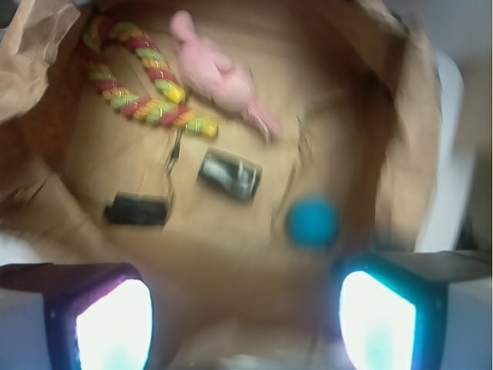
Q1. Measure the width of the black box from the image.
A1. Around 2.4 centimeters.

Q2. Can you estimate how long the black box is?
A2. Around 5.4 centimeters.

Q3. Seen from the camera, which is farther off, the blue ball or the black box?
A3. The black box.

